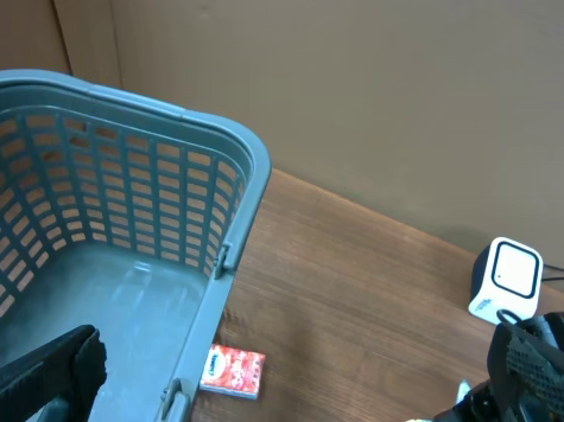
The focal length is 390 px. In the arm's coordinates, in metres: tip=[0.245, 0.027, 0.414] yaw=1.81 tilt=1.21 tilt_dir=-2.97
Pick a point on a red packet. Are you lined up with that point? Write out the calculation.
Red packet: pixel (232, 375)
Where the gripper would land if it went straight down: below the picture
Gap right in the picture: about -0.002 m
Gap up in the picture: about 0.131 m
Picture right, in the arm's axes = (cos(yaw), sin(yaw)) = (cos(1.81), sin(1.81)) = (-0.237, 0.972)
Picture up, in the arm's axes = (-sin(yaw), cos(yaw)) = (-0.972, -0.237)
Move = gap right * picture right + gap up * picture up = -0.002 * (-0.237, 0.972) + 0.131 * (-0.972, -0.237) = (-0.127, -0.033) m
New position = tip + move = (0.245, 0.027) + (-0.127, -0.033) = (0.118, -0.006) m
Distance to move = sqrt((-0.127)^2 + (-0.033)^2) = 0.131 m
Lined up (within 0.02 m)? 0.131 >= 0.02, so no
